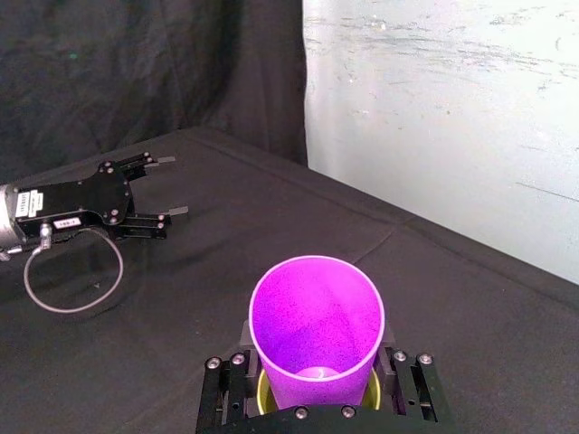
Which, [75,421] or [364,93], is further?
[364,93]

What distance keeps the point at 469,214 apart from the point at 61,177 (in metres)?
0.782

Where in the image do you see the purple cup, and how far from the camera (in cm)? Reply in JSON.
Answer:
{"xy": [317, 325], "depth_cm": 19.2}

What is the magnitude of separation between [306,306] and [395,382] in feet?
0.186

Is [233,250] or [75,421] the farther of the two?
[233,250]

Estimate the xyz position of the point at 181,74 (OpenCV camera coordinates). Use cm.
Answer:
(-23.6, -31.2, 74.6)

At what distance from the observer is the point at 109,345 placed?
33.1 centimetres

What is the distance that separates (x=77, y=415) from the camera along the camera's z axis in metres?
0.278

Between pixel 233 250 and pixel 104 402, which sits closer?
pixel 104 402

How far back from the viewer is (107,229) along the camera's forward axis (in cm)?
33.6

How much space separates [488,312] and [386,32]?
22.34 inches

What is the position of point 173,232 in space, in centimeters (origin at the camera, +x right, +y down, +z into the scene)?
(-16.1, 1.4, 47.8)

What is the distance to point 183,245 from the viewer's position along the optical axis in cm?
45.3

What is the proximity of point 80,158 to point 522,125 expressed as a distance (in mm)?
817

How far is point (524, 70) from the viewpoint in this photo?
526mm

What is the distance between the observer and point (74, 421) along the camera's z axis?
27.4cm

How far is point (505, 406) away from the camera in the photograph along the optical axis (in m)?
0.259

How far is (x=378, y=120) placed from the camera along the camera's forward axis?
0.776m
